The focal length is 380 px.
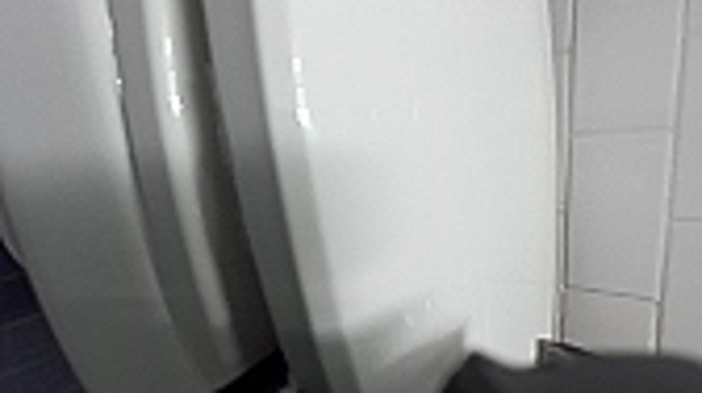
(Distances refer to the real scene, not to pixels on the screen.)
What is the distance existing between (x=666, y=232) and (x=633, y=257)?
1.39 inches

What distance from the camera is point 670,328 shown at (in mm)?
345

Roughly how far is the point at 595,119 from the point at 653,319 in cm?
19.9

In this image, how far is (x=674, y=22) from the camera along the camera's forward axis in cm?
32.2

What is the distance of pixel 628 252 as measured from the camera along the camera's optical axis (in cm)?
35.9

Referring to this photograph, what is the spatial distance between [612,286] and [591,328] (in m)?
0.050

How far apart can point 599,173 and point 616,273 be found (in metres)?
0.100

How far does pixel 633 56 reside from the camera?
0.342m

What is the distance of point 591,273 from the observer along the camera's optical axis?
37.9cm

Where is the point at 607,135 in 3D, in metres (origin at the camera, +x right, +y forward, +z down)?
(0.253, 0.360, -0.069)

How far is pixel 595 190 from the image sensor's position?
1.215 ft

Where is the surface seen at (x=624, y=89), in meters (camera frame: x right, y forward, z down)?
(0.260, 0.348, -0.109)

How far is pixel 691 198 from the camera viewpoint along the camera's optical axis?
0.327 m

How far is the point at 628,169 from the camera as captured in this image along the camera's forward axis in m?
0.352

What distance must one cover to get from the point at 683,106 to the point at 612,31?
0.305ft

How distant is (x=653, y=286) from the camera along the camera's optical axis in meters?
0.349

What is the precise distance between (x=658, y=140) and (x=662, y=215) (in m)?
0.069

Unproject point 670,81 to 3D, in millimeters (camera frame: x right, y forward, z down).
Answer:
(286, 327, -110)
